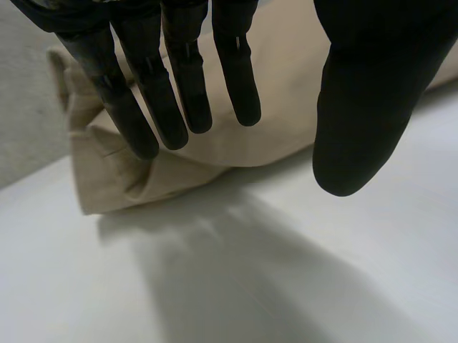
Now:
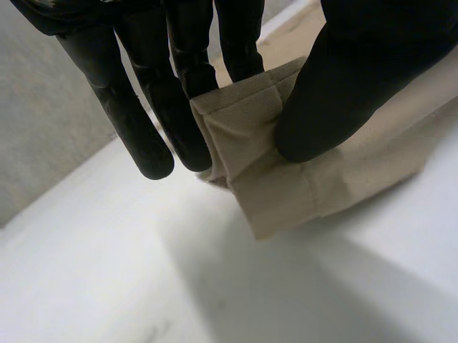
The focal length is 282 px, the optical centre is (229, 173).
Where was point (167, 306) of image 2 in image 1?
out of view
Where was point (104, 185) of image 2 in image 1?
[10, 223]
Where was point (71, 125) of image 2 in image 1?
[3, 140]
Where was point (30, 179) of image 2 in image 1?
out of view
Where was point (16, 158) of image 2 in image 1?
out of view
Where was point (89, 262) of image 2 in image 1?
out of view
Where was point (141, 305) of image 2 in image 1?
out of view
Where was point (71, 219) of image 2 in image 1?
out of view
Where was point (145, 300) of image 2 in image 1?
out of view
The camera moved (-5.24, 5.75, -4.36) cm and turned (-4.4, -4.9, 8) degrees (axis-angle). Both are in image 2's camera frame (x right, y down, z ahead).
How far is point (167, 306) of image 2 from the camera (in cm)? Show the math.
Match in image 1: out of view, so can't triangulate
Depth ≈ 19.2 cm
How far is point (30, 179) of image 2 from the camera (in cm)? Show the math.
Match in image 1: out of view, so can't triangulate
Depth ≈ 60.6 cm
